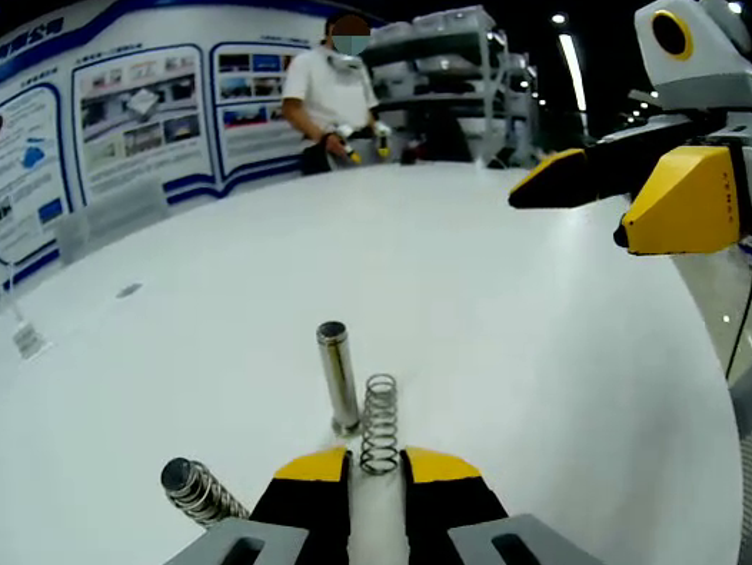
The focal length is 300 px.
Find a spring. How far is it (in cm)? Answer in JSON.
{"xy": [379, 422], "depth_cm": 13.8}
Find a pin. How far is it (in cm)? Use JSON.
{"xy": [338, 376], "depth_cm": 11.9}
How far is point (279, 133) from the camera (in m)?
2.094
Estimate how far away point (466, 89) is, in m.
1.728
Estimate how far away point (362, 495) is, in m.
0.107
